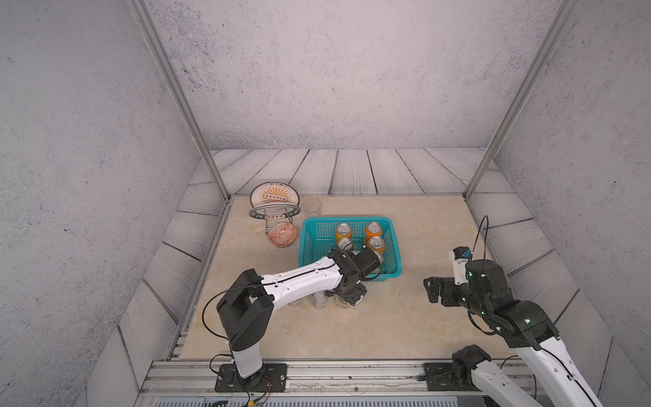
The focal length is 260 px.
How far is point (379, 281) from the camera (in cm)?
92.9
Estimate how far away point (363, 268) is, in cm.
64.8
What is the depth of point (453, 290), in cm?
62.7
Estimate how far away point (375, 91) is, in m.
0.90
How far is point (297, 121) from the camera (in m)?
0.99
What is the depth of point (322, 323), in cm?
85.7
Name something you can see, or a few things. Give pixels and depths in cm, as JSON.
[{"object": "clear drinking glass", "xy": [312, 206], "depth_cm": 113.5}, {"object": "orange patterned bowl", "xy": [282, 235], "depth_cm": 107.5}, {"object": "upright plate with sunburst", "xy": [269, 192], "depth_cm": 103.1}, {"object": "metal wire plate rack", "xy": [265, 213], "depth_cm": 102.1}, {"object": "green rimmed flat plate", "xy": [270, 211], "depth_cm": 100.9}]
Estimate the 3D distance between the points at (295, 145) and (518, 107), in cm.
83.7
